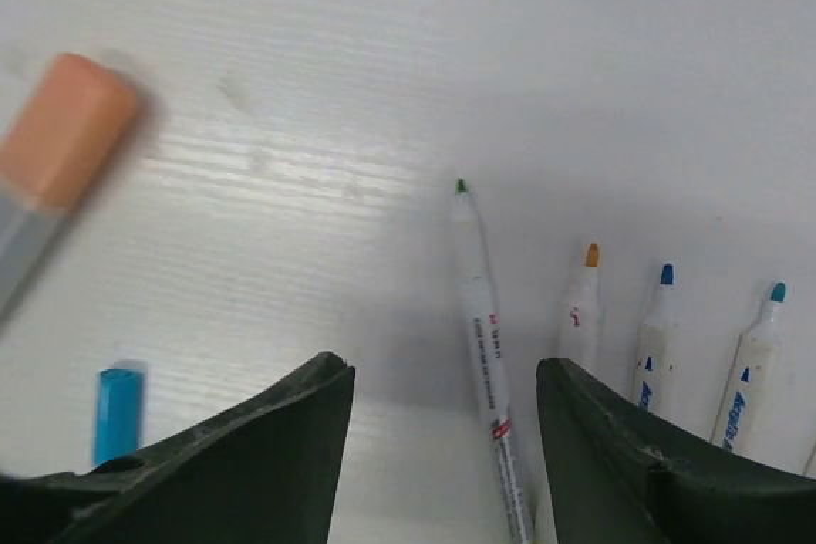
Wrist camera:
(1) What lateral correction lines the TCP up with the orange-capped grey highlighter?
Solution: 10.8 centimetres to the left
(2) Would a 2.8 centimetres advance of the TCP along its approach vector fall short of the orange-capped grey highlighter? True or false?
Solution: true
